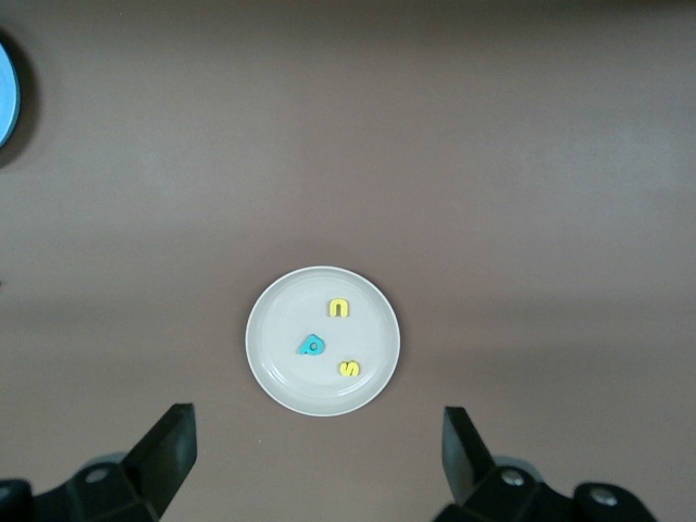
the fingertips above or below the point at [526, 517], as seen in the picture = above
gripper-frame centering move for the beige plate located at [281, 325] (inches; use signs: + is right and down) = -3.0, 2.7
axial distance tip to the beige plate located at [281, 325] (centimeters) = 38.7
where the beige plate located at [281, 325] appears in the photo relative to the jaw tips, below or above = above
